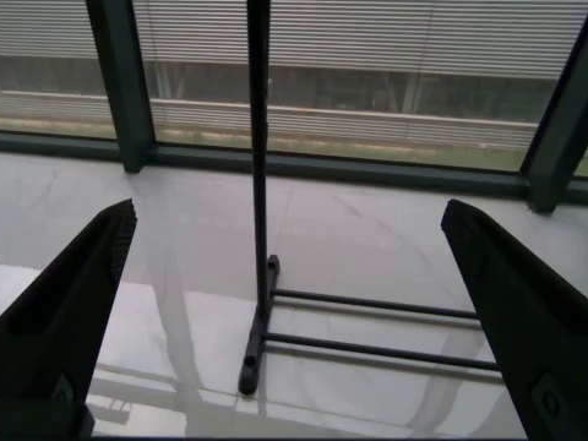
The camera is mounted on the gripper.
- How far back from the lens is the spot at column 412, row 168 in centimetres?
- roughly 146.8cm
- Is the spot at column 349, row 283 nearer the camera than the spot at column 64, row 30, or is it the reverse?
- the spot at column 349, row 283
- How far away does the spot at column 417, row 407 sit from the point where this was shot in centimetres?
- roughly 81.0cm
